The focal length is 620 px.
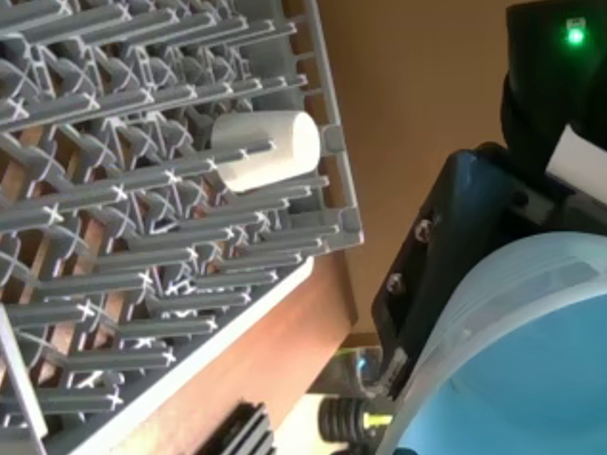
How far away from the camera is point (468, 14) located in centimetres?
67.2

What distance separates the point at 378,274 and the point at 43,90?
1.662 feet

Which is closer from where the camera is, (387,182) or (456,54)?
(456,54)

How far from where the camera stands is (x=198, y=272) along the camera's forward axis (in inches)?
22.56

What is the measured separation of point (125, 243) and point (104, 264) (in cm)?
4.4

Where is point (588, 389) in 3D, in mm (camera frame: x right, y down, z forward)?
(65, 37, 133)

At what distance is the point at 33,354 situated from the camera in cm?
40.1

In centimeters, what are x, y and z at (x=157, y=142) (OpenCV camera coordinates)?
(-12.0, -7.1, 54.8)

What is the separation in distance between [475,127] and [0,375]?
54.6cm

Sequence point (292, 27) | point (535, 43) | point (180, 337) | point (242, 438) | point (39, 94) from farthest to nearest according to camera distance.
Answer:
point (292, 27) > point (242, 438) > point (180, 337) > point (39, 94) > point (535, 43)

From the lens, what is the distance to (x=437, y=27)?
684mm

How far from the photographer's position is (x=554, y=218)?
18.4cm

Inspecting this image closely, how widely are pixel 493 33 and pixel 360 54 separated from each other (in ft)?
0.485

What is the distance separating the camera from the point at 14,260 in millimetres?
397

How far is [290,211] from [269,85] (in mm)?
162

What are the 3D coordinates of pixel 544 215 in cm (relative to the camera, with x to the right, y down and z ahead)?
(7.4, -0.4, 18.5)

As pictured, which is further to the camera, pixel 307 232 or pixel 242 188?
pixel 307 232

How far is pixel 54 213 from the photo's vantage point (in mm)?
334

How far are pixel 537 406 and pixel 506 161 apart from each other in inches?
3.44

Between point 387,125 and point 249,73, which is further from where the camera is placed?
point 387,125

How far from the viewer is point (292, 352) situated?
29.32 inches

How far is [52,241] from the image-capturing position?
44.0 centimetres

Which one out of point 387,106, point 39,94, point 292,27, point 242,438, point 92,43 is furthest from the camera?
point 387,106
